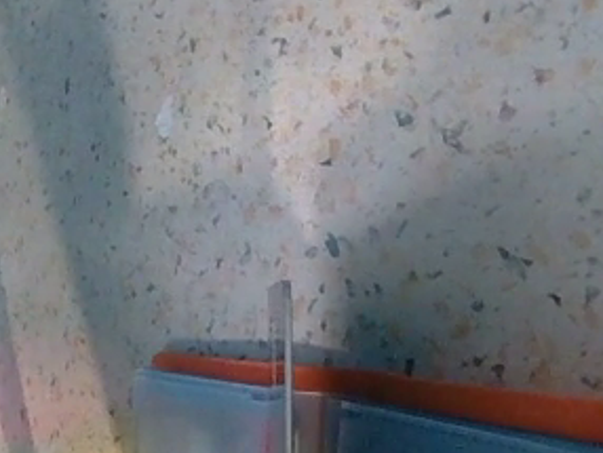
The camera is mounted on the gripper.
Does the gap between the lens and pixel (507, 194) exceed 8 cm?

yes

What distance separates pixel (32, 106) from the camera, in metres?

Around 0.277 m.

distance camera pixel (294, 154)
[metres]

Depth: 0.166 m.

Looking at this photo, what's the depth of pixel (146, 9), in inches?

Approximately 8.7 in.

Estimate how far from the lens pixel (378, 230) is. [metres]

0.145 m from the camera.

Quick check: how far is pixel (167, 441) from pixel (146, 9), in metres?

roughly 0.113 m

